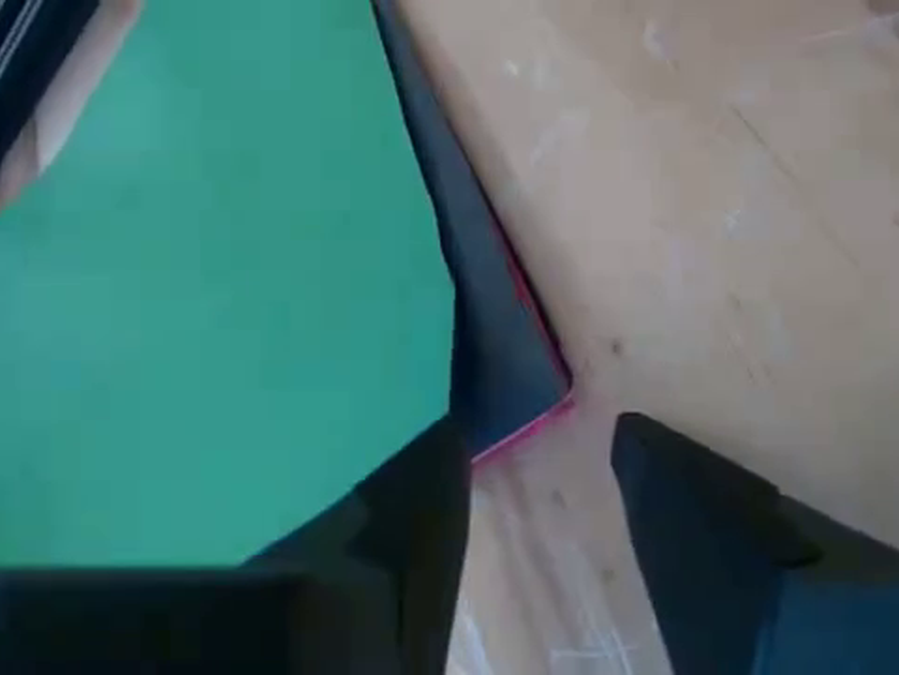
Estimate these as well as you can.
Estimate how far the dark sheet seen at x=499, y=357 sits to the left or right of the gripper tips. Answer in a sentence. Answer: The side-to-side move that centers the gripper on the dark sheet seen at x=499, y=357 is 0.010 meters left.
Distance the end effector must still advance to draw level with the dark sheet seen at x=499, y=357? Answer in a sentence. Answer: The gripper's remaining advance to be level with the dark sheet seen at x=499, y=357 is 0.025 meters.
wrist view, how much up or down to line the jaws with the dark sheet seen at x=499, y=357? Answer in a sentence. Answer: In the gripper's frame, the dark sheet seen at x=499, y=357 sits relative to its pointing line, up or down, at 0.006 meters up.
